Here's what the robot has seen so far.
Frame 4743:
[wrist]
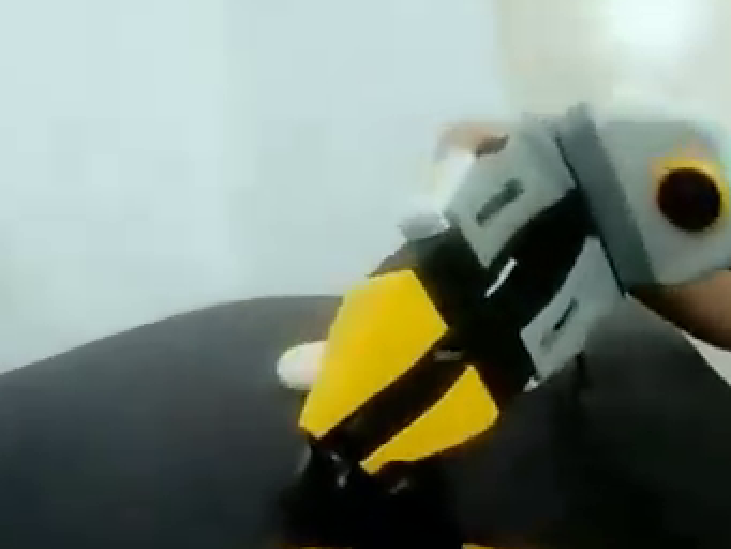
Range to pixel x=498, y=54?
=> 0.60 m
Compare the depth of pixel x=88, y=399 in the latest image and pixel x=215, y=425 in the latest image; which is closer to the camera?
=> pixel x=215, y=425 in the latest image
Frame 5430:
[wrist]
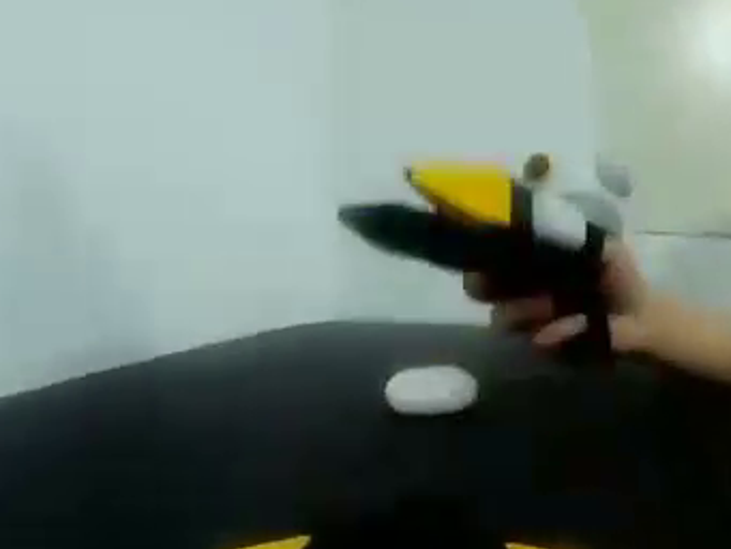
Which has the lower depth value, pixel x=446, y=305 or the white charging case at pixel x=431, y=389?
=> the white charging case at pixel x=431, y=389
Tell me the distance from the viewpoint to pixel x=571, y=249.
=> 0.23 m
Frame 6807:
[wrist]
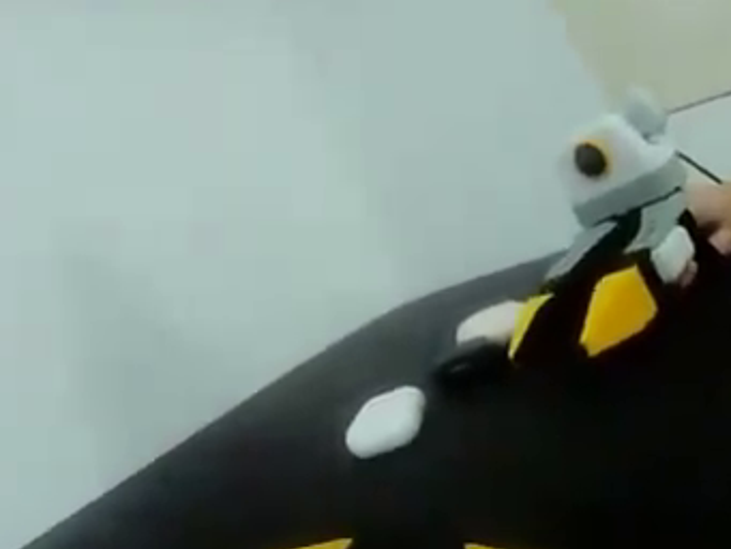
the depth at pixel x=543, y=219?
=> 0.71 m
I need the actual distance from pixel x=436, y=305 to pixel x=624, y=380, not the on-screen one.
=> 0.51 m
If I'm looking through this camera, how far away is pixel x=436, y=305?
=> 0.70 m
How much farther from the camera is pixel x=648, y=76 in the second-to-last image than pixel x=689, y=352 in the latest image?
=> 0.34 m
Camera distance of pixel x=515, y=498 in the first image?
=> 0.15 m
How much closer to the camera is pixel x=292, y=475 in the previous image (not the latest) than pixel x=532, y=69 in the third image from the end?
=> 0.36 m
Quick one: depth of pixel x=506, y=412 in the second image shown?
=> 0.29 m
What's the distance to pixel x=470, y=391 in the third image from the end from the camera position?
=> 0.12 m
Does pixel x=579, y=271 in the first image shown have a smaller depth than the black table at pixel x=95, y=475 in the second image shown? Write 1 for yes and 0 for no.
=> 1
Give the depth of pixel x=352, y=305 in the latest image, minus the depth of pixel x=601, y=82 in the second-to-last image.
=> 0.26 m
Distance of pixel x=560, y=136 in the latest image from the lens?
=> 0.65 m
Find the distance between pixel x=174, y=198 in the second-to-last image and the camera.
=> 0.60 m
